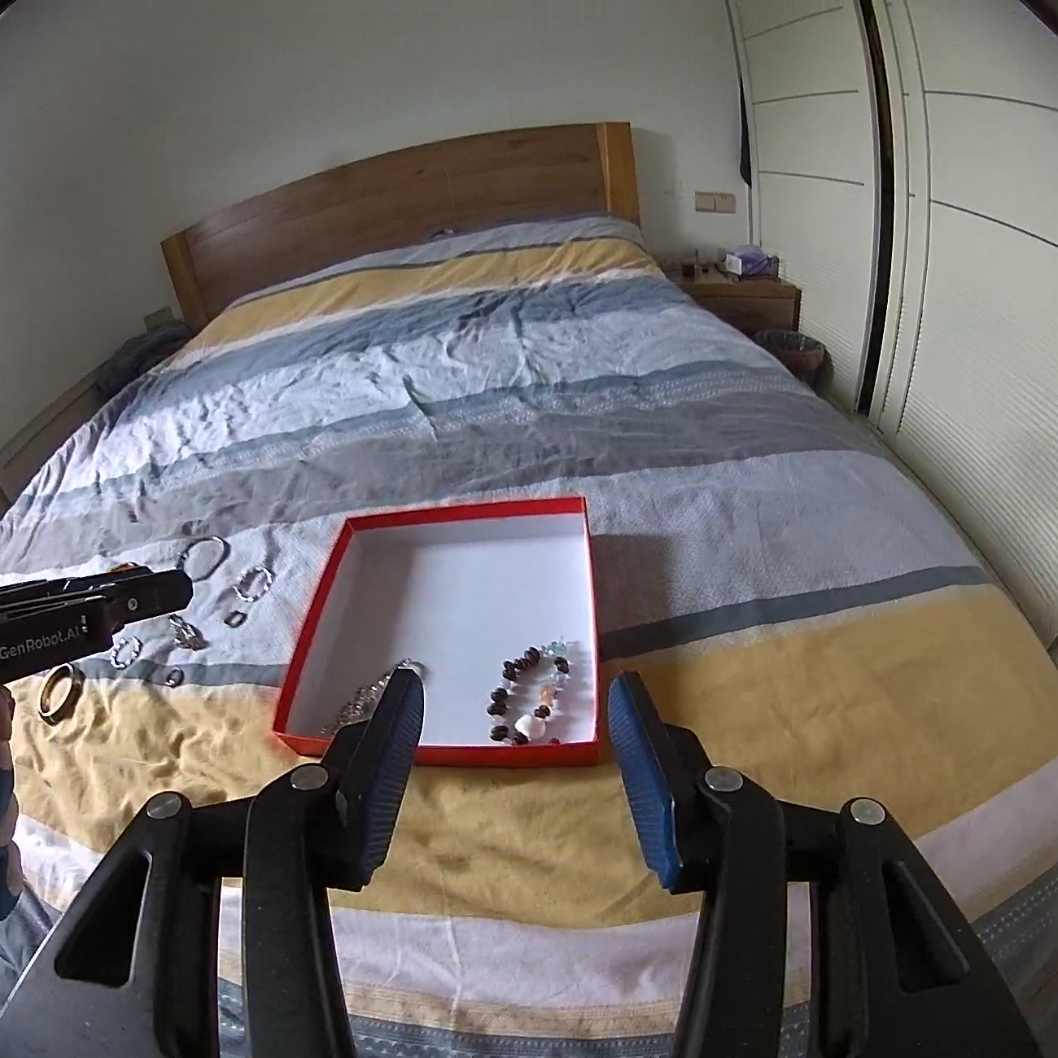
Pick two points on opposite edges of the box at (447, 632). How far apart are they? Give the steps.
Real size ≈ 21.3 cm
Edge pixels: (300, 635), (596, 630)
Size in pixels = √((596 − 300)² + (635 − 630)²) = 296 px
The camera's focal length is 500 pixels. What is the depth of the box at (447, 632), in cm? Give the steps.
Depth = focal length × real size / size in pixels = 500 × 21.3 / 296 = 36.0 cm
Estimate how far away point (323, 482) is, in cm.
54.8
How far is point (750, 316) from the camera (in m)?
1.424
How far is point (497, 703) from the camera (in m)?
0.312
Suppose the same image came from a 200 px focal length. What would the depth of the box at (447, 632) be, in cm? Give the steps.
Depth = focal length × real size / size in pixels = 200 × 21.3 / 296 = 14.4 cm
